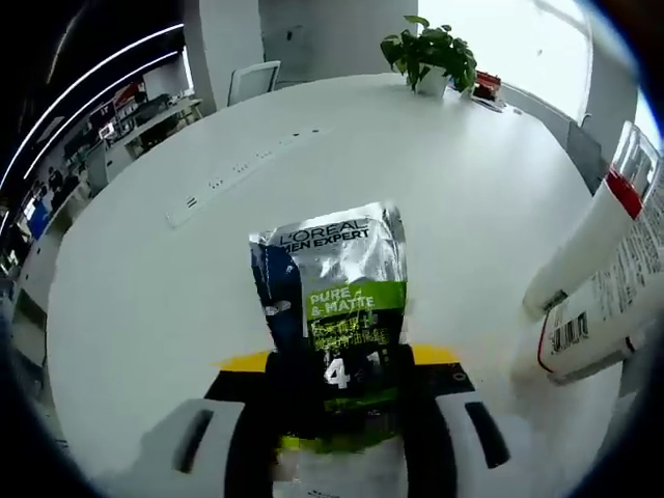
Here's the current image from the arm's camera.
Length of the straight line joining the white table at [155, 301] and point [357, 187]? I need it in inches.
9.3
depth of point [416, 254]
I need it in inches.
6.6
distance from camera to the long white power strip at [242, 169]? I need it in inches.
10.6
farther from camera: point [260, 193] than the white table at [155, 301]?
yes
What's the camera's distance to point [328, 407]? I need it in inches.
2.9
